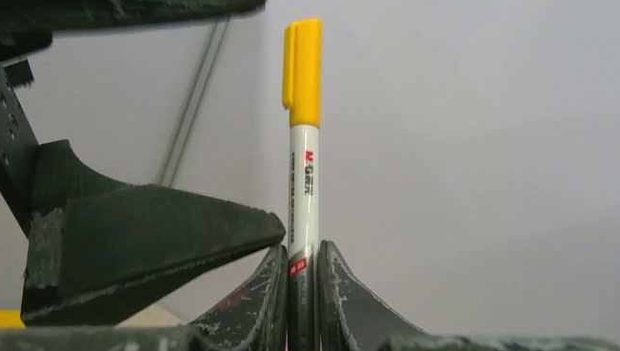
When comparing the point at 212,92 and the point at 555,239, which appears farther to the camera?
the point at 212,92

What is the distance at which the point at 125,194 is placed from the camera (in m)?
0.147

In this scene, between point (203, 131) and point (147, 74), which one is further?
point (203, 131)

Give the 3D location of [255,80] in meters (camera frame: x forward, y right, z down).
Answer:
(0.847, -0.110, -0.191)

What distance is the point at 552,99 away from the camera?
643mm

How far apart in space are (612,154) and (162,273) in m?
0.698

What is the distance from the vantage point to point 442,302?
27.15 inches

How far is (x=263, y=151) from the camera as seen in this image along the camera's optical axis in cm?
82.9

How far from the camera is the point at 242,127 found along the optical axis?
2.792 ft

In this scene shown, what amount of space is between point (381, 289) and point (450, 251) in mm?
140

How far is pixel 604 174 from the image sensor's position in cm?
61.1

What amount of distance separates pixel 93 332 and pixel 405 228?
716 millimetres

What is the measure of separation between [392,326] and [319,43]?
0.349ft

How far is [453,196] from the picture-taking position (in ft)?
2.280

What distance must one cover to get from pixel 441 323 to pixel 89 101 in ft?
2.297

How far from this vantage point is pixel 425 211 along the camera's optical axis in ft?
2.332

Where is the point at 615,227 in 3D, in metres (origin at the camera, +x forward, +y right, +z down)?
(0.602, 0.461, 0.078)

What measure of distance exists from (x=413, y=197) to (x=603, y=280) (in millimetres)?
311

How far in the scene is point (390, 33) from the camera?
2.457 ft

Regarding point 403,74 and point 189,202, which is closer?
point 189,202

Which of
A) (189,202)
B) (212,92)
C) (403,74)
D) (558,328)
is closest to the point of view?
(189,202)

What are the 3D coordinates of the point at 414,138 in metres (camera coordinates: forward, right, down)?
(0.724, 0.185, -0.064)

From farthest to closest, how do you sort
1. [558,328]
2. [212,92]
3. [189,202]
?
[212,92] → [558,328] → [189,202]
